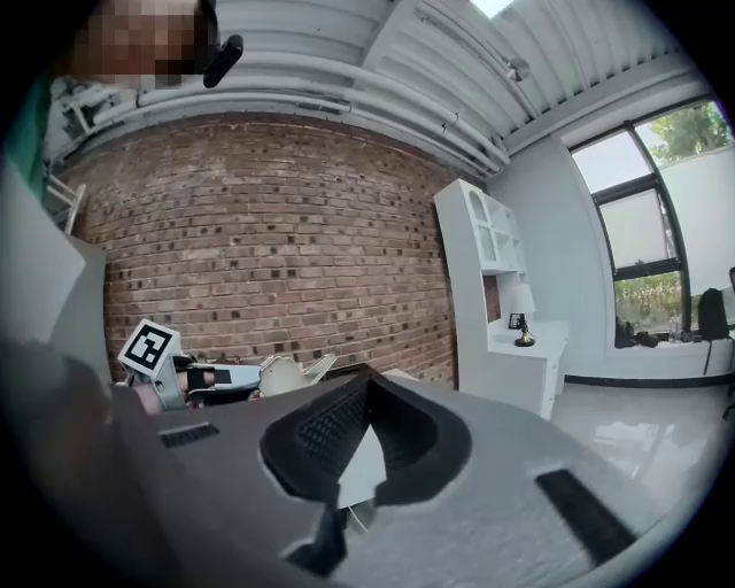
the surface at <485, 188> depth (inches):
74
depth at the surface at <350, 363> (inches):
34
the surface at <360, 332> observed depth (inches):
36
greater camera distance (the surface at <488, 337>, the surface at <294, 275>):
surface at <488, 337>
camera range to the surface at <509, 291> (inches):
53
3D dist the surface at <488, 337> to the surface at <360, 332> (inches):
31
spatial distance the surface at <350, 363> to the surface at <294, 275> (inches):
21
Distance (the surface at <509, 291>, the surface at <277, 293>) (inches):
71
